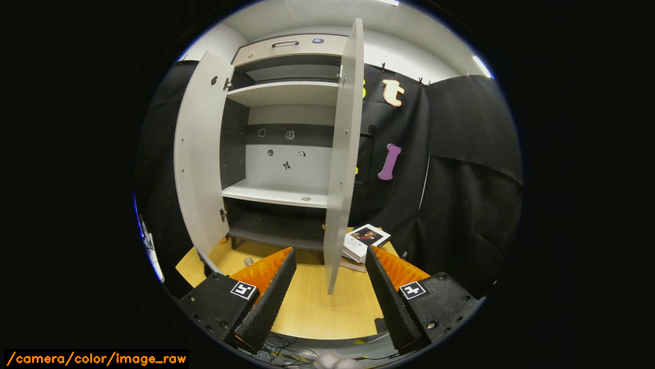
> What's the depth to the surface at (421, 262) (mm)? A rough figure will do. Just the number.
979
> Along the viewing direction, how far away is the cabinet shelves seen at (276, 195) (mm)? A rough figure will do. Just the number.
553
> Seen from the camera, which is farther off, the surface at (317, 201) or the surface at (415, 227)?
surface at (415, 227)
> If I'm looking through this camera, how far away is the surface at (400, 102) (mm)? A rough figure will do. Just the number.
825
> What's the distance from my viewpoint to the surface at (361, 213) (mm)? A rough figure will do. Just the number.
1122
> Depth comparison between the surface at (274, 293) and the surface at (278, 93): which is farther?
surface at (278, 93)
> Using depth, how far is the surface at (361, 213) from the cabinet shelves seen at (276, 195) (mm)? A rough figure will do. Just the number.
732
